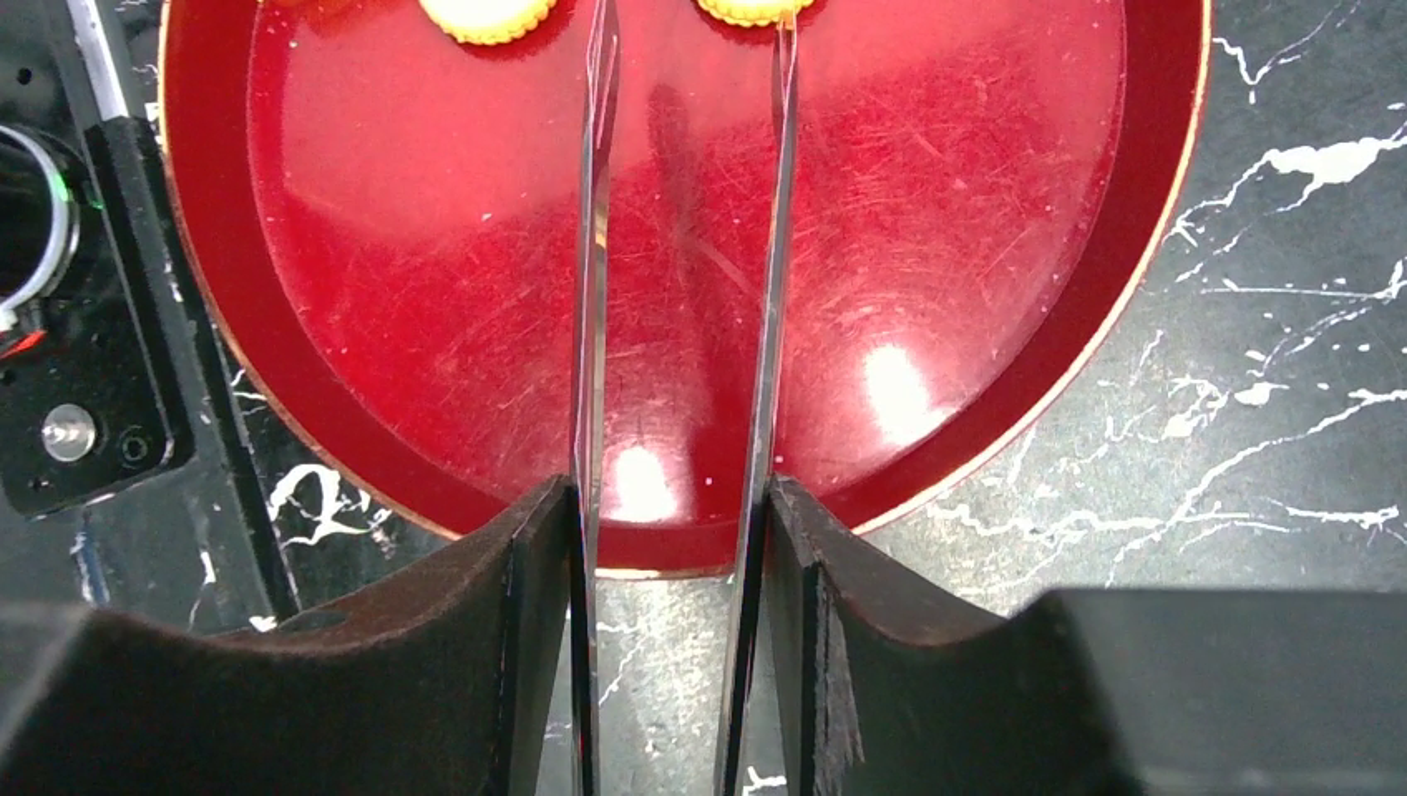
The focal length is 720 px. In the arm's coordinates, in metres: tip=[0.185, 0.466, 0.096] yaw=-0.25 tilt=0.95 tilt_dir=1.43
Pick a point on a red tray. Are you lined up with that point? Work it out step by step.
Red tray: at (374, 141)
Spot straight below the gripper: (711, 478)
Gap right in the image ≈ -0.111 m
Gap up in the image ≈ 0.111 m
Image right, in the arm's axes = (cos(yaw), sin(yaw)) = (cos(-0.25), sin(-0.25)) = (0.969, -0.247)
Image up, in the arm's axes = (-sin(yaw), cos(yaw)) = (0.247, 0.969)
Move = gap right × image right + gap up × image up = -0.111 × (0.969, -0.247) + 0.111 × (0.247, 0.969) = (-0.080, 0.135) m
Goal = tip + move = (0.185, 0.466) + (-0.080, 0.135) = (0.105, 0.601) m
Length of the move = √((-0.080)² + 0.135²) = 0.157 m
Lined up (within 0.02 m)? 0.157 ≥ 0.02, so no
